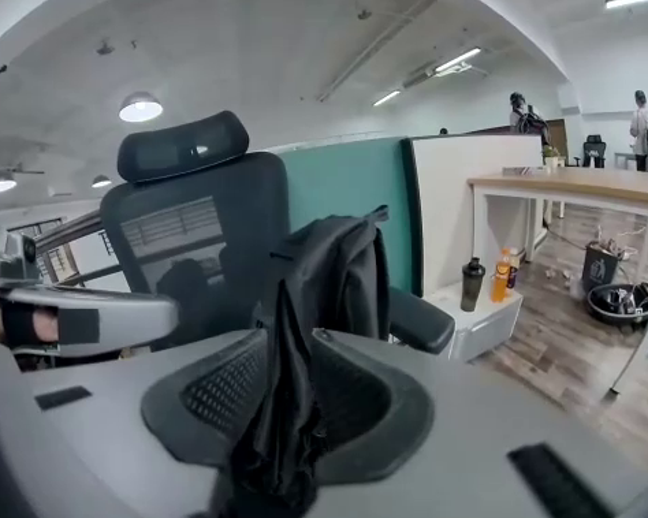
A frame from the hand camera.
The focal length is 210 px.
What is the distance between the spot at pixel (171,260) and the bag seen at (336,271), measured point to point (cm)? 43.4cm.
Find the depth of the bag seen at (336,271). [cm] 22.3cm.
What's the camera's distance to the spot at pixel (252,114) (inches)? 164.1in.
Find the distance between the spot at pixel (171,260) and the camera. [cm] 42.5cm.
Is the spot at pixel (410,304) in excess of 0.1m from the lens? Yes.
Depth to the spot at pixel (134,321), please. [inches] 3.4in.
